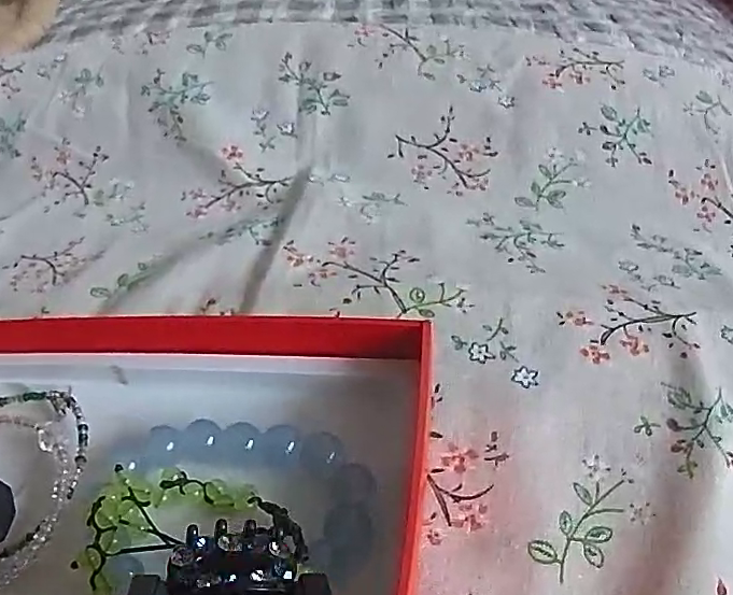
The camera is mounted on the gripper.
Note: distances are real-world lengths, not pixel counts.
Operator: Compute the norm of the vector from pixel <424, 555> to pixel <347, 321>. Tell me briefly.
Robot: Around 74 millimetres, point to point.
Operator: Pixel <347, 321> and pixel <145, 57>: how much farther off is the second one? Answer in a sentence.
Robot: That's about 221 millimetres.
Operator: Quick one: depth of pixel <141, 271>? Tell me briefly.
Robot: Maybe 294 millimetres.
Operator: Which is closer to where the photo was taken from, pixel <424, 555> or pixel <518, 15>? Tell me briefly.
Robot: Going with pixel <424, 555>.
